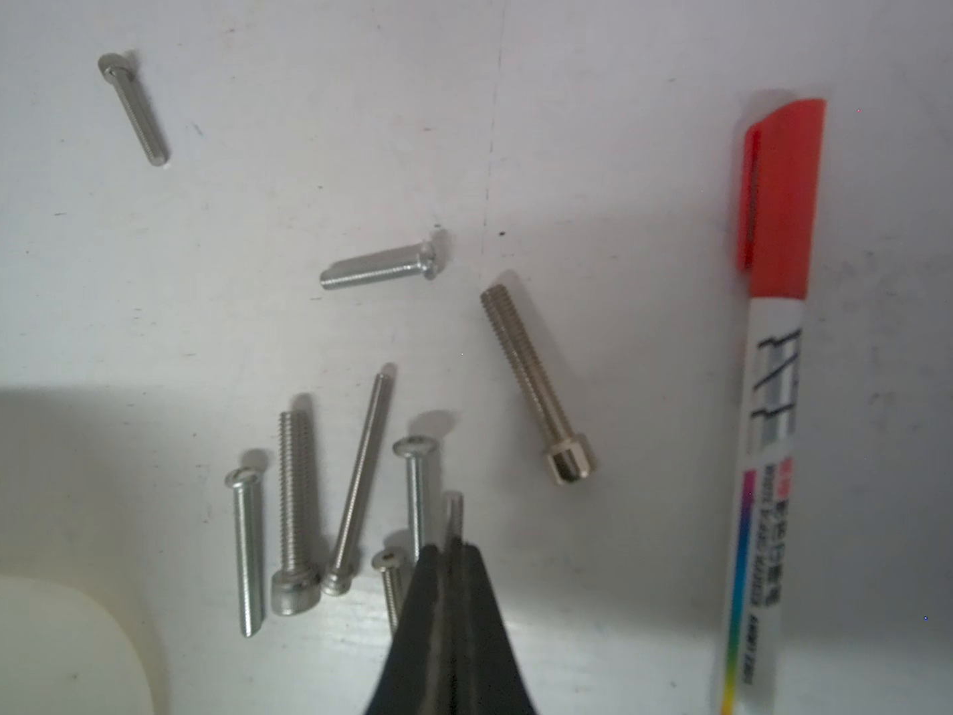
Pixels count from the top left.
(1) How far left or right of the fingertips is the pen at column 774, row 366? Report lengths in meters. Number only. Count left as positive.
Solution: -0.074
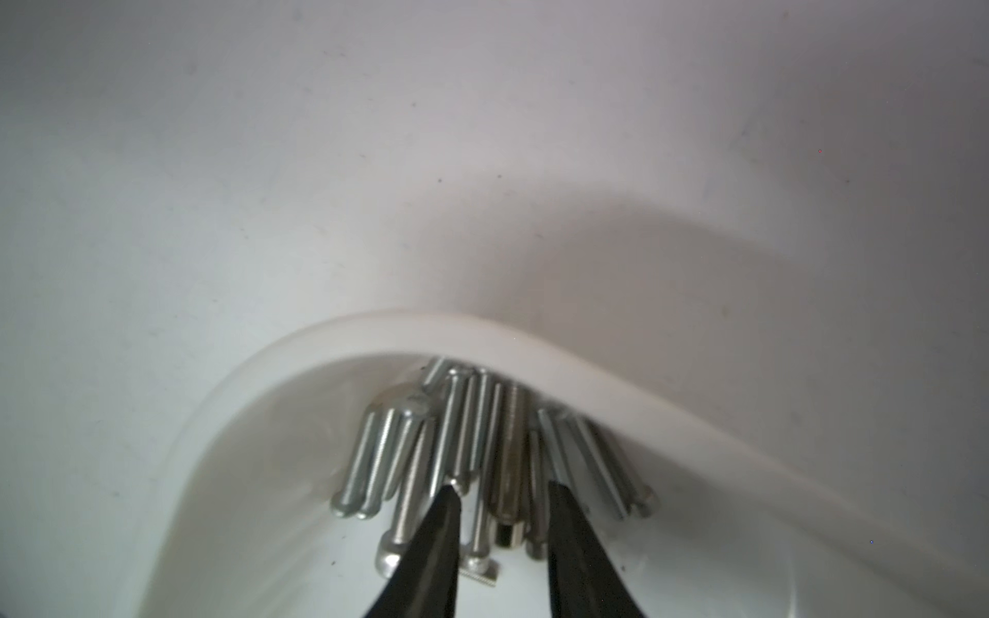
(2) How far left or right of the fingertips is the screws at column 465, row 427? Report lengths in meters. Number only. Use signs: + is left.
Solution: 0.009
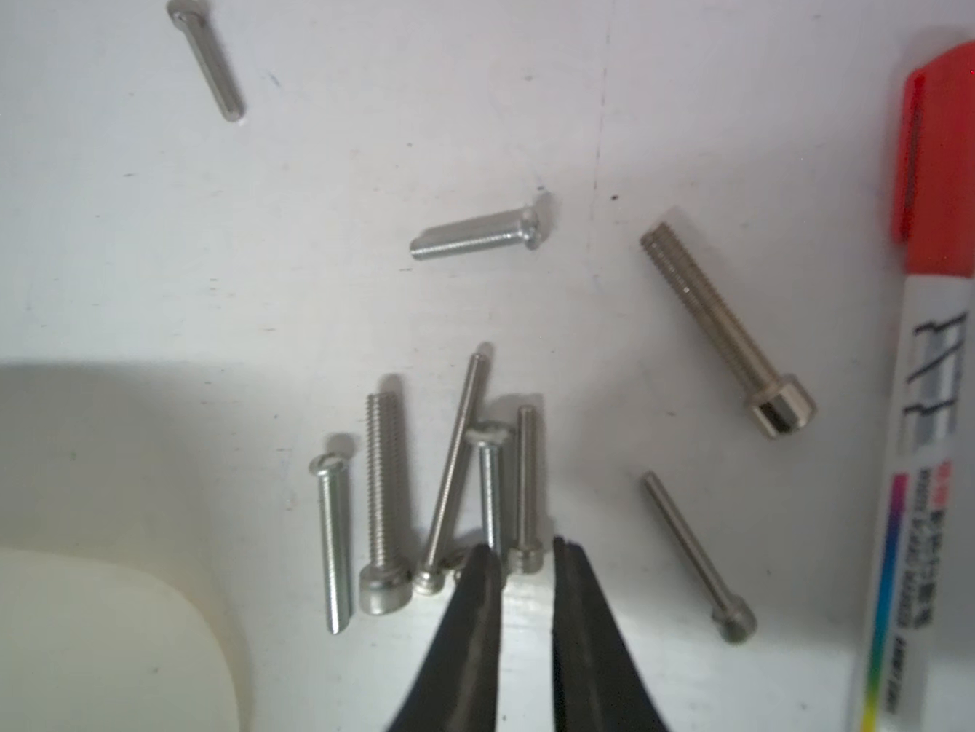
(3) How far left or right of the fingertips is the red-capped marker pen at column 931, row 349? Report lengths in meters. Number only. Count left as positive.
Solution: -0.080
